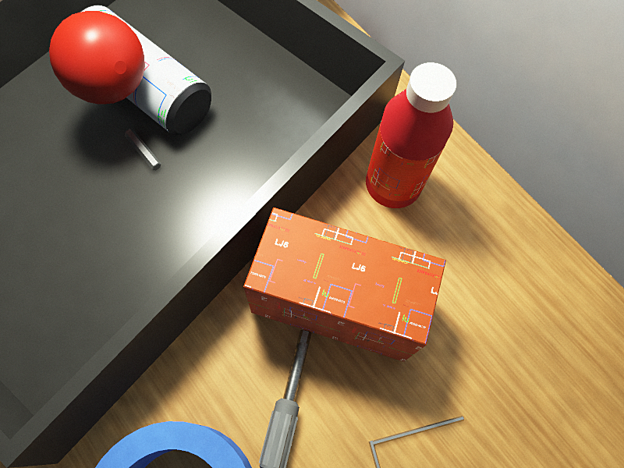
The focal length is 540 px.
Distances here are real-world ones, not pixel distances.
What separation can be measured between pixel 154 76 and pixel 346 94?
0.176m

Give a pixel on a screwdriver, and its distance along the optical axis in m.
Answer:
(285, 413), 0.392 m

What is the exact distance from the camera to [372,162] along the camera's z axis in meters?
0.443

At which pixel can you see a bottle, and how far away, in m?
[412, 136], 0.374 m

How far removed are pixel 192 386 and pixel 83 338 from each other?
9.4cm

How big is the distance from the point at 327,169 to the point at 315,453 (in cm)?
22.8

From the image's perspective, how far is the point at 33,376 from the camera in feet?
1.345

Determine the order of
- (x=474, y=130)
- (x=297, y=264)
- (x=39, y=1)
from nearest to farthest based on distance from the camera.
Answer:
(x=297, y=264)
(x=39, y=1)
(x=474, y=130)

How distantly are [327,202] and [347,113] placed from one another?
8.7 cm

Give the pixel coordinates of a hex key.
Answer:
(409, 434)

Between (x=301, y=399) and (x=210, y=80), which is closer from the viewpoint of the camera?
(x=301, y=399)

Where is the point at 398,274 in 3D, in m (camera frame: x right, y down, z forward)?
(0.060, 0.028, 0.370)

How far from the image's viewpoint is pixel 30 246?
44.7 centimetres

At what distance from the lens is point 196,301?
0.409 metres

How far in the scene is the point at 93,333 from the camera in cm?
42.3

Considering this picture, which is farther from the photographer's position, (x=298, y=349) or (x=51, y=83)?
(x=51, y=83)

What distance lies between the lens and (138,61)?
417mm

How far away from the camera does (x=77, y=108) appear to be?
1.631 ft

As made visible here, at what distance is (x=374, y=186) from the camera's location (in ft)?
1.510

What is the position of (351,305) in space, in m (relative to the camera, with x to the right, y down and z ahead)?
(0.026, 0.048, 0.361)
